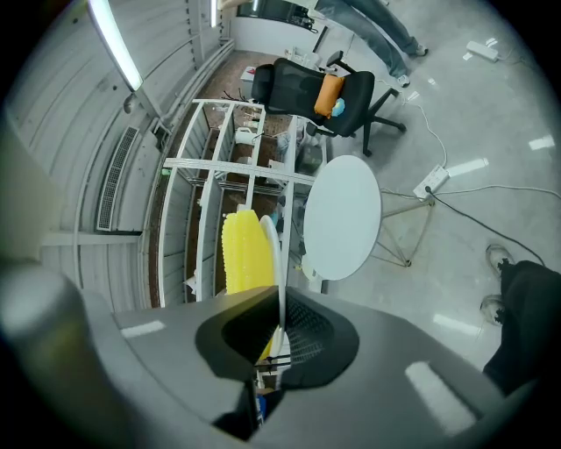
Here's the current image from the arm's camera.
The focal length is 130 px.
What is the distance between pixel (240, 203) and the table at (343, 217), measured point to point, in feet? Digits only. 5.3
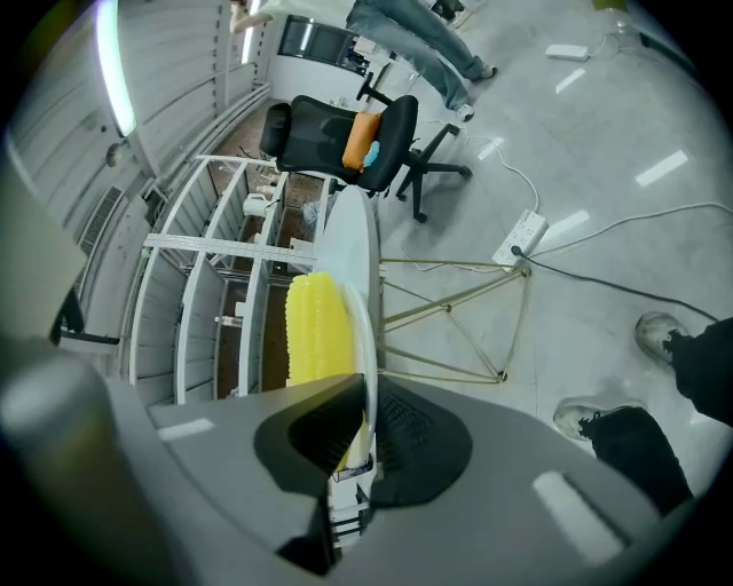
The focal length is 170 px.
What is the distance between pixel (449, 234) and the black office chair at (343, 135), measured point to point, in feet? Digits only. 2.9
